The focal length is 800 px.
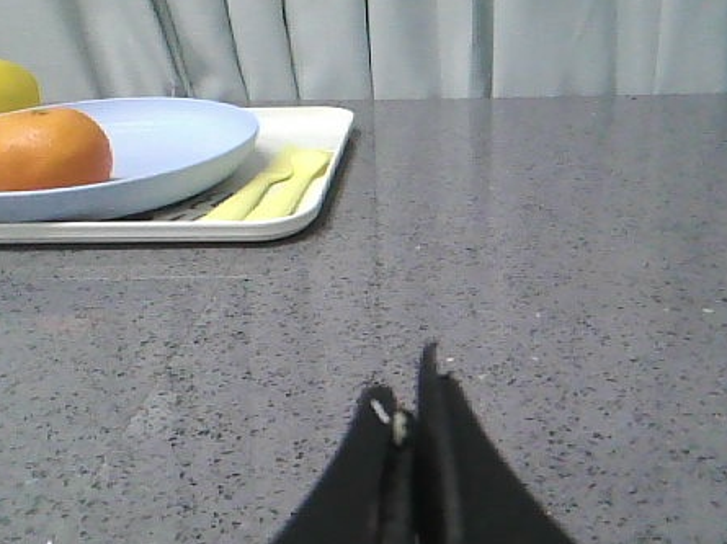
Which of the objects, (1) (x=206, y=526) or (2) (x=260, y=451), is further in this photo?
(2) (x=260, y=451)

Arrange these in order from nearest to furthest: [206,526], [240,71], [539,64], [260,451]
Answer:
[206,526] → [260,451] → [539,64] → [240,71]

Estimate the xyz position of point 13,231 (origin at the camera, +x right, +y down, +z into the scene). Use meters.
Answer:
(-0.188, -0.023, 0.445)

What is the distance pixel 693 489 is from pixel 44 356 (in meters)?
0.253

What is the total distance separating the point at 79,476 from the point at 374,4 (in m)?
0.552

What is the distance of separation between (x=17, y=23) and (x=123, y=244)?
1.407 ft

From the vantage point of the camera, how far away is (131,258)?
17.05 inches

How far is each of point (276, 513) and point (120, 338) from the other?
13.8cm

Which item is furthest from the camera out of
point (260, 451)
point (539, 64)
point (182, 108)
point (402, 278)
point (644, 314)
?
point (539, 64)

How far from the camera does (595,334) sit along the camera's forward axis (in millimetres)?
335

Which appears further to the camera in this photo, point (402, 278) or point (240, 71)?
point (240, 71)

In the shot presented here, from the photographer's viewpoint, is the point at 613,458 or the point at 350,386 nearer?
the point at 613,458

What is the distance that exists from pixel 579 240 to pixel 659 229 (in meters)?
0.047

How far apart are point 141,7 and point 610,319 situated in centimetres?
55.8

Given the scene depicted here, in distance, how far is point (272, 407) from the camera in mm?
298

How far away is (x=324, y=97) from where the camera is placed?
76.9 cm

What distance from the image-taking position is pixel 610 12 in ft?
2.304

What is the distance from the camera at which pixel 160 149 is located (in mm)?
598

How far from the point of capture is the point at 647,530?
0.769 feet

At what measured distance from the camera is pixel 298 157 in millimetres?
548

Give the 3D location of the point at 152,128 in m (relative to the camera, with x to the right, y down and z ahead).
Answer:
(-0.160, -0.110, 0.615)

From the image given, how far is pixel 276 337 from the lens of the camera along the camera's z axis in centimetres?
34.6

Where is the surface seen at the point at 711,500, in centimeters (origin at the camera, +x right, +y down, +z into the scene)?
(10.4, 6.8, 24.4)
